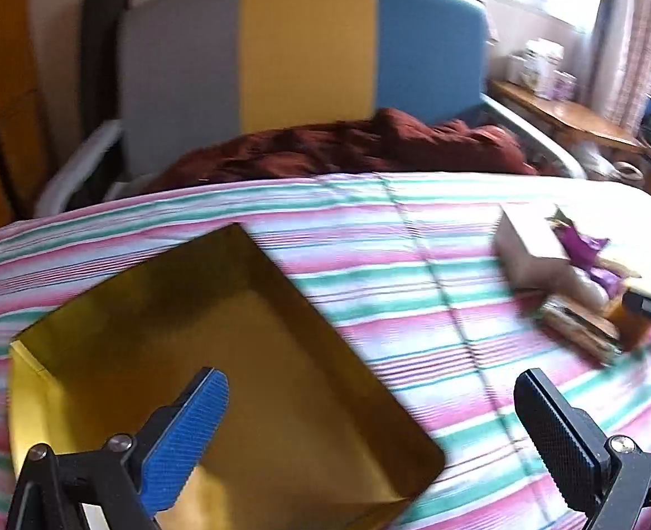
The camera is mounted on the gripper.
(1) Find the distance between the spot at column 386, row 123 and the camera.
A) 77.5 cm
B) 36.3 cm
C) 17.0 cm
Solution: A)
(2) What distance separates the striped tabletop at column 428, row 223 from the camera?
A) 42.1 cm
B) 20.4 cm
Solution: A)
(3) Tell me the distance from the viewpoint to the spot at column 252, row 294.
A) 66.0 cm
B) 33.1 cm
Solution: B)
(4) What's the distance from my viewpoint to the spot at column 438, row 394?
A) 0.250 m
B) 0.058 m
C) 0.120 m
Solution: A)
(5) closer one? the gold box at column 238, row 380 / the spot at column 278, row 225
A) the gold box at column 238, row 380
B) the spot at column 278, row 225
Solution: A)
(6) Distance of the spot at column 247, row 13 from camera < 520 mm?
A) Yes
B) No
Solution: B)
